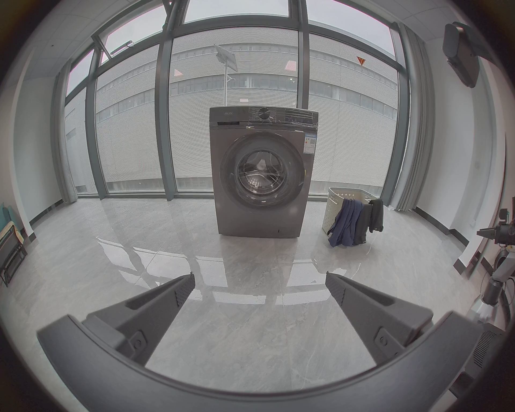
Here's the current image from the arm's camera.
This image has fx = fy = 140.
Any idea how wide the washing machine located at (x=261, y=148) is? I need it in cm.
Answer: 57.5 cm.
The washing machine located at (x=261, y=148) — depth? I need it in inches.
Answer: 28.3 in.
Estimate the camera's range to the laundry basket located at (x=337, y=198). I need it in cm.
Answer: 86.9 cm.
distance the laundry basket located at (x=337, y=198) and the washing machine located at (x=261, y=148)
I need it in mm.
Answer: 595 mm.
